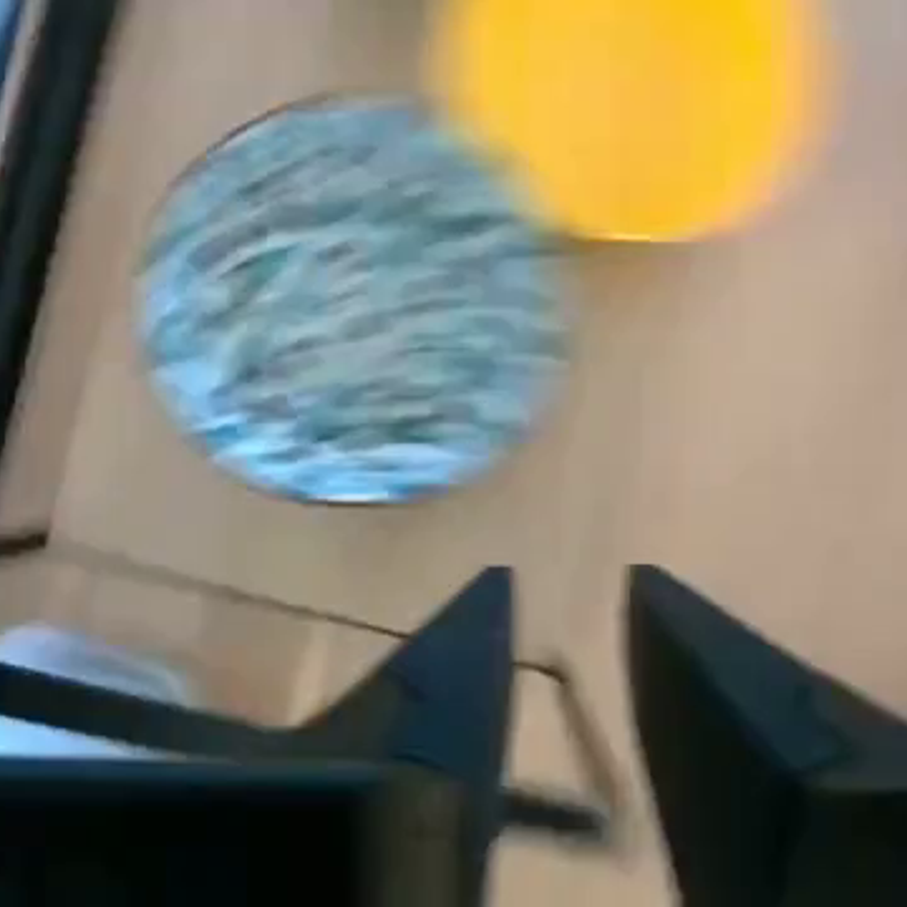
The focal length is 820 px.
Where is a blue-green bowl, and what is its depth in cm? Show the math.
Pixel: (351, 298)
Edges: (144, 301), (555, 301)
Span in pixels = 555 - 144 = 411 px
True span ≈ 11.9 cm
Depth = focal length · true span / span in pixels = 820 · 11.9 / 411 = 23.7 cm
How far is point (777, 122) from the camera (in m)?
0.267
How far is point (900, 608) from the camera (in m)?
0.358
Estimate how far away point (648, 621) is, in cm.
8.9
